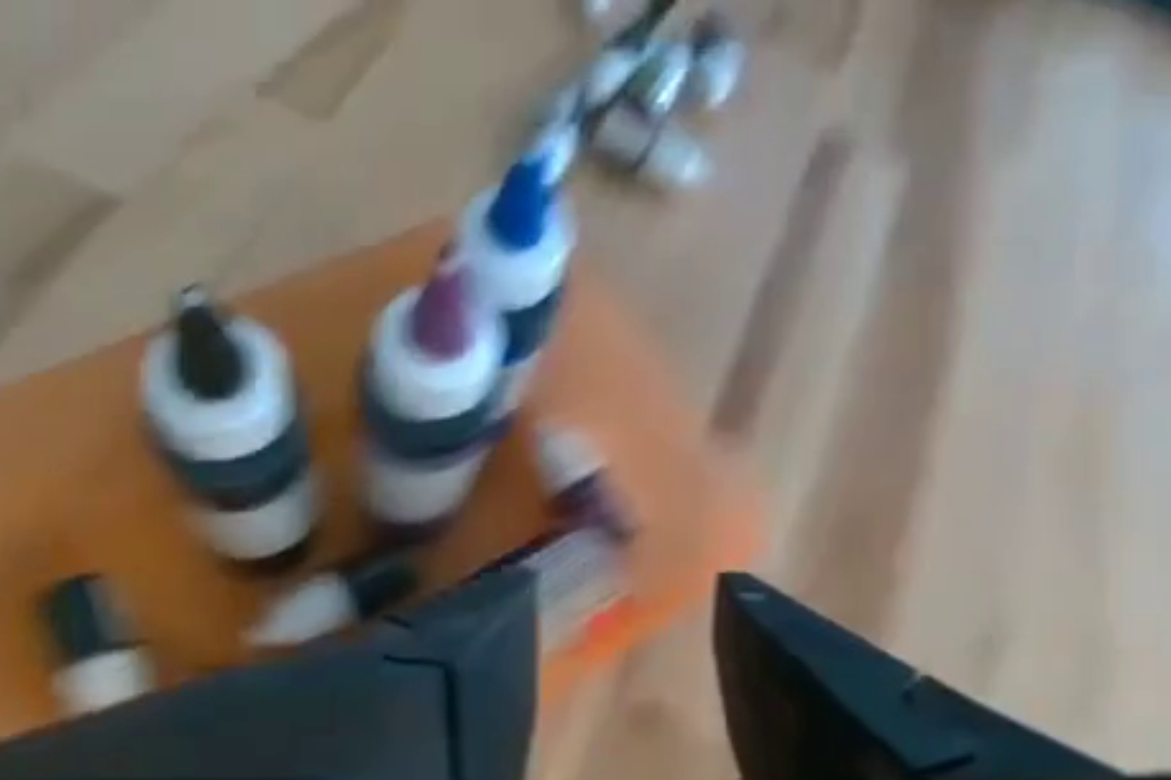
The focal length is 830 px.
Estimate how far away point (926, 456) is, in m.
0.322
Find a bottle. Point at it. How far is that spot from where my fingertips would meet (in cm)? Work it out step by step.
Where the fingertips would meet: at (638, 601), depth ≈ 10.9 cm
Bottle: at (221, 392), depth ≈ 16.3 cm
Forward = object depth - fingertip depth = 16.3 - 10.9 = 5.4 cm
Right of the fingertips ≈ -7.7 cm
Down from the fingertips ≈ -3.2 cm
Straight-line distance = √(forward² + right² + down²) = √(5.4² + (-7.7)² + (-3.2)²) = 9.9 cm
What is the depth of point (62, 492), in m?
0.240
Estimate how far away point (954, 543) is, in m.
0.308
